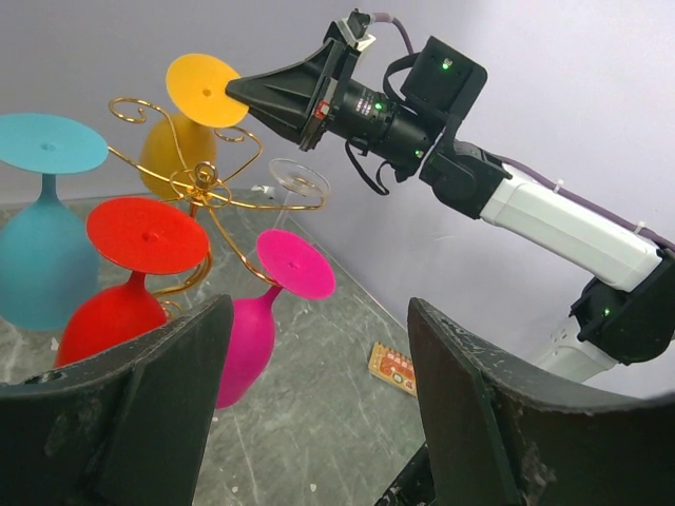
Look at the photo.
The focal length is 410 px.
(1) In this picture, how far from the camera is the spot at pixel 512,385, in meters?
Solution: 0.078
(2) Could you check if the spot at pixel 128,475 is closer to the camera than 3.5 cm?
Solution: no
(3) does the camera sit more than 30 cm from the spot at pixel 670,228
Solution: yes
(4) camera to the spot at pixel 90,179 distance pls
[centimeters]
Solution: 76.1
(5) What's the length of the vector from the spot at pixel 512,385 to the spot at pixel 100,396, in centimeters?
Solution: 7.4
